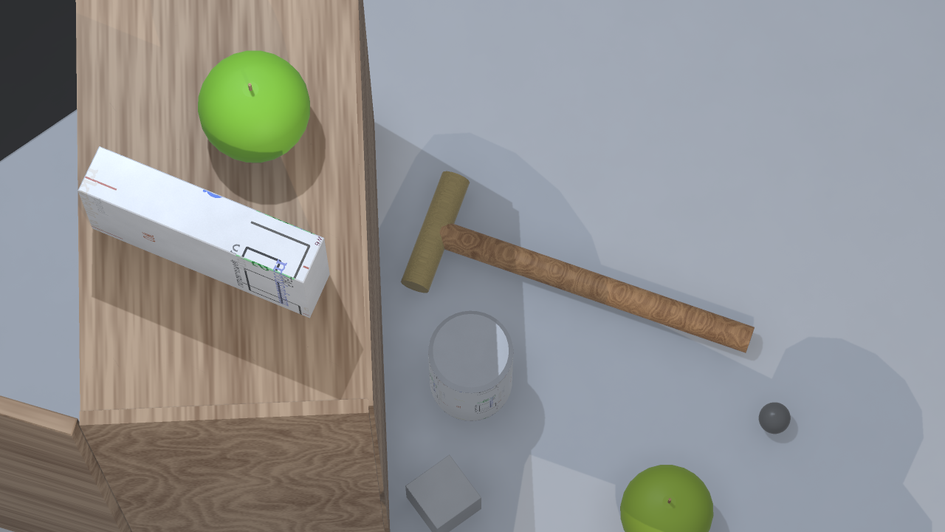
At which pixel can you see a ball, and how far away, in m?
[774, 417], 2.871 m

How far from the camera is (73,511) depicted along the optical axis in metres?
2.678

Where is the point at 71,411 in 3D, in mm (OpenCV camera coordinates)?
(-360, 131, 2902)

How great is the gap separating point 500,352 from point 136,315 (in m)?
0.490

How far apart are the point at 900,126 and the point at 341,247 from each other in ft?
2.484

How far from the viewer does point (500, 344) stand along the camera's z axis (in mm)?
2805

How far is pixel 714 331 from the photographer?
2.898 meters

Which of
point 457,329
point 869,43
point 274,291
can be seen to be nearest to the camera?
point 274,291

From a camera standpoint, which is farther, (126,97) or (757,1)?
(757,1)

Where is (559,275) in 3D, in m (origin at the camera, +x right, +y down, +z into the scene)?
(0.079, 0.009, 2.912)

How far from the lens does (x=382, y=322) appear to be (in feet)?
9.598

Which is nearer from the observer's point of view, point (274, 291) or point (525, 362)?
point (274, 291)

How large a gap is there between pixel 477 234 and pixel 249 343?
564mm

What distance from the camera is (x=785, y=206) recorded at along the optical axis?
2.956 metres

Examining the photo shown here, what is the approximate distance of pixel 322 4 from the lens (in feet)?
8.101

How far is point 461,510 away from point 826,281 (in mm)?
402

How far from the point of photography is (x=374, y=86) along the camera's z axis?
9.809 ft

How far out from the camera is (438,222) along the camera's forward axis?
2.925 m
